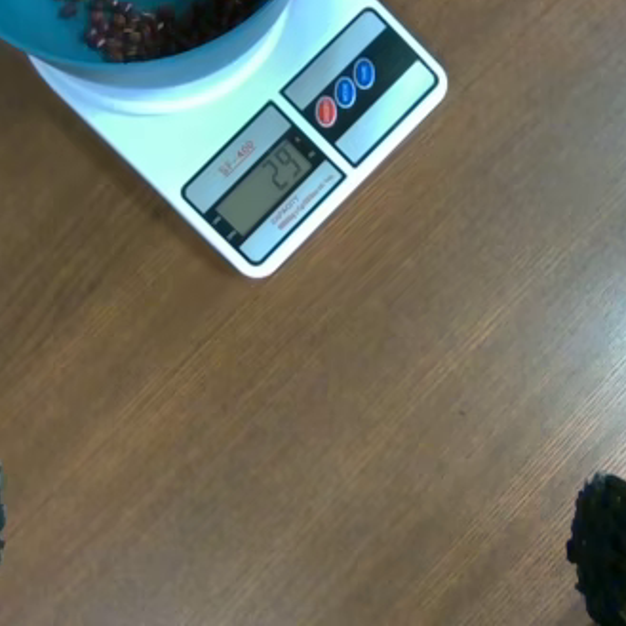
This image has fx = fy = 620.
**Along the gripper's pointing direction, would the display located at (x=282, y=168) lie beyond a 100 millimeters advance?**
Yes

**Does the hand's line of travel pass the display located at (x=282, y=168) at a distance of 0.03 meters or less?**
Yes

